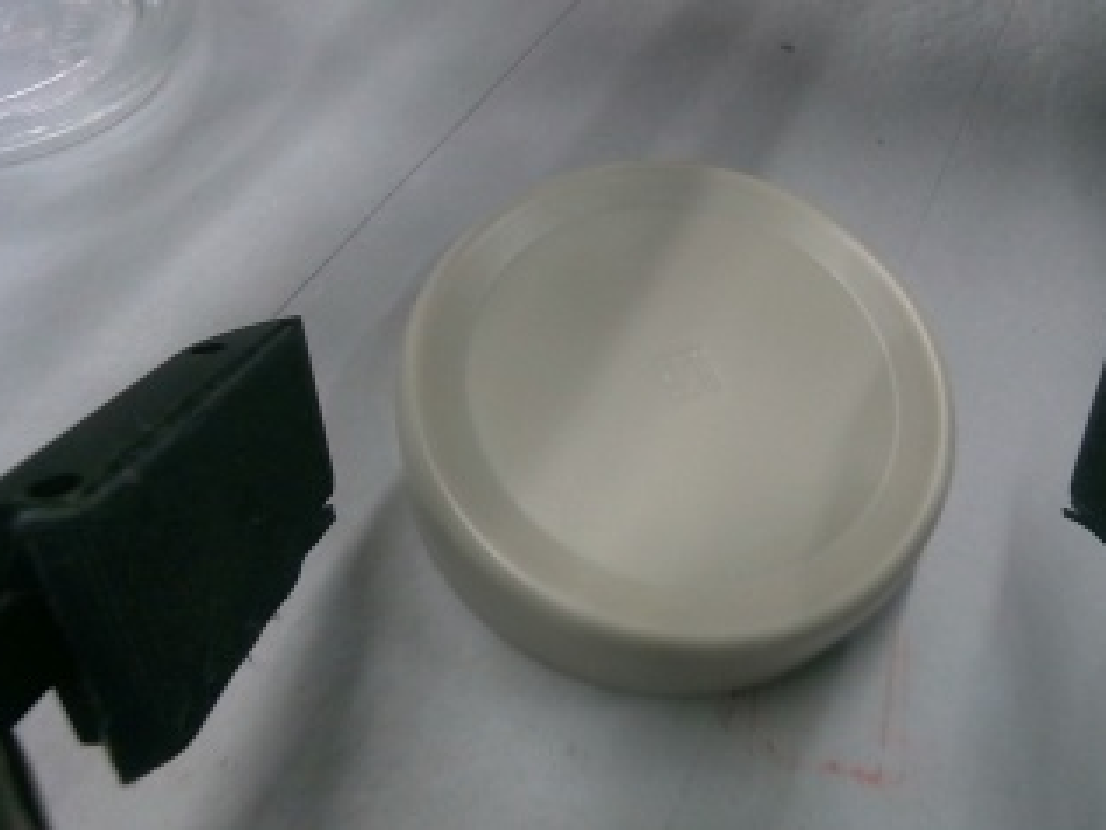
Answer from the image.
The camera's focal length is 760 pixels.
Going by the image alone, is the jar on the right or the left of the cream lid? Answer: Left
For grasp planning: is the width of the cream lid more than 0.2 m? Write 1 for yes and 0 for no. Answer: 0
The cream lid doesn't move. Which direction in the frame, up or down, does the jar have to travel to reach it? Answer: Down
